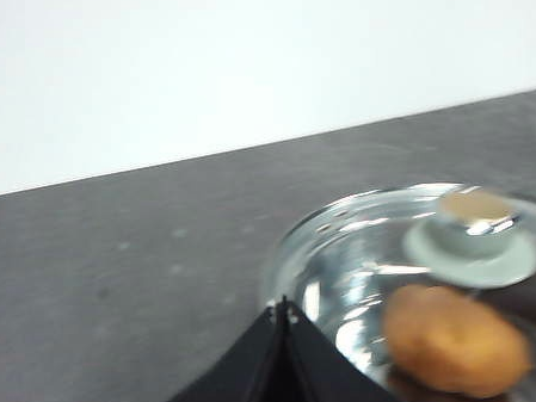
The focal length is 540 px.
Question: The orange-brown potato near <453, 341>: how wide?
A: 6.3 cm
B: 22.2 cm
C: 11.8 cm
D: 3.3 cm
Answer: A: 6.3 cm

